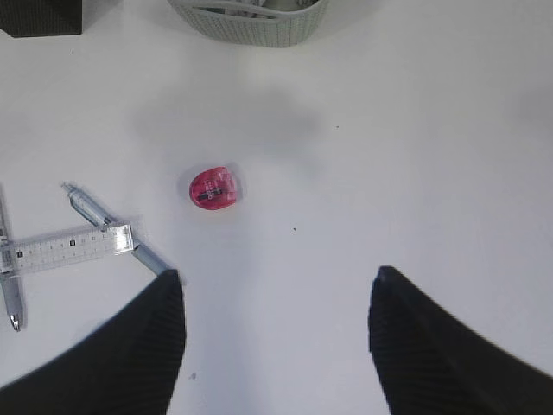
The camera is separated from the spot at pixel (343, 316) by 15.4 inches.
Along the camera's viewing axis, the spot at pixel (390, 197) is 15.8 inches out.
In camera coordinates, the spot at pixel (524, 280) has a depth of 15.3 inches.
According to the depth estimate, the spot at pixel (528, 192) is 15.6 inches from the camera.
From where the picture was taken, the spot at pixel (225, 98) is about 16.4 inches away.
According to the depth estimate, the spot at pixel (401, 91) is 16.2 inches from the camera.
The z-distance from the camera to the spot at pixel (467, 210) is 15.6 inches.
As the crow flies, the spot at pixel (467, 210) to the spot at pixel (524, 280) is 3.1 inches.
